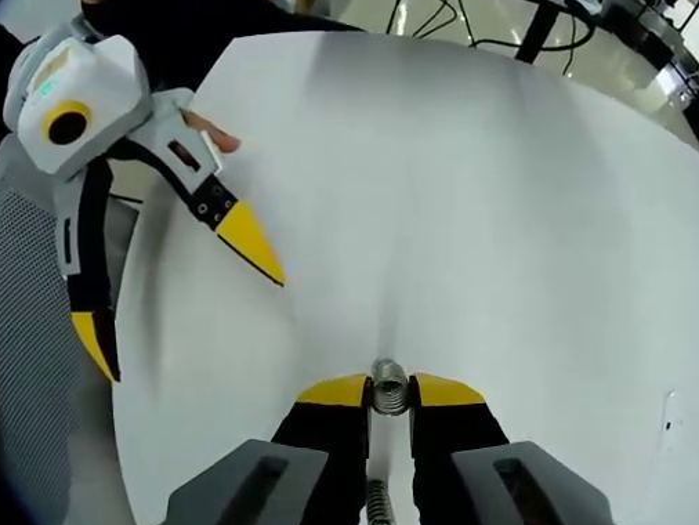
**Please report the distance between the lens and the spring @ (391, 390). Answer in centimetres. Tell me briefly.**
Around 11.0 centimeters.

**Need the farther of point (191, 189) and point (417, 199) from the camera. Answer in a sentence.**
My answer is point (417, 199).

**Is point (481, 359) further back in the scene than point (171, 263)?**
No.

